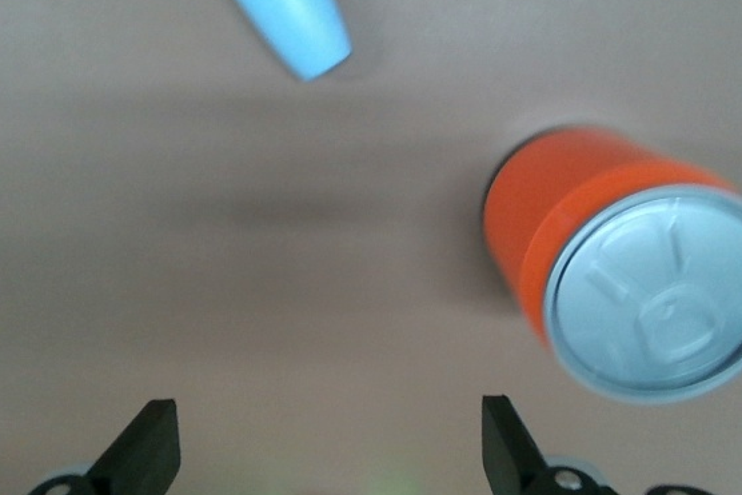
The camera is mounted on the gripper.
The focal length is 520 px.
The distance from the camera to the orange can comes out to 34.6 centimeters.
To center on the orange can, the arm must translate right.
The gripper-frame vertical offset from the gripper line to the orange can comes out to 0.9 centimeters up.
